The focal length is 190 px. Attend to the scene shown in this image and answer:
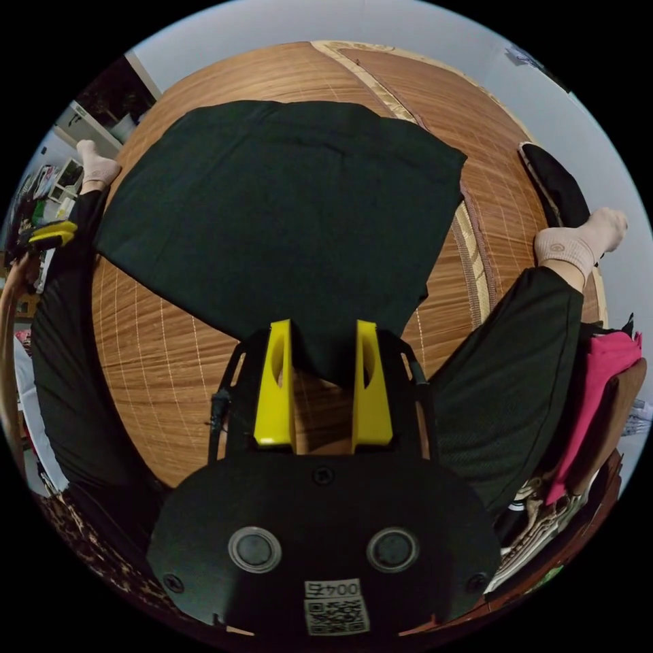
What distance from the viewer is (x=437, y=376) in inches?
9.01

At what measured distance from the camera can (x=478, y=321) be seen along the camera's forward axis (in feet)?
0.76

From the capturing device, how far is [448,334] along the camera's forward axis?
0.23 meters

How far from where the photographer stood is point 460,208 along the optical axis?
225 mm

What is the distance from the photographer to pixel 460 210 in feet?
0.74

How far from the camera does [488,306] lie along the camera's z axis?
230 millimetres

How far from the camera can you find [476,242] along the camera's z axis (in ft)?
0.74
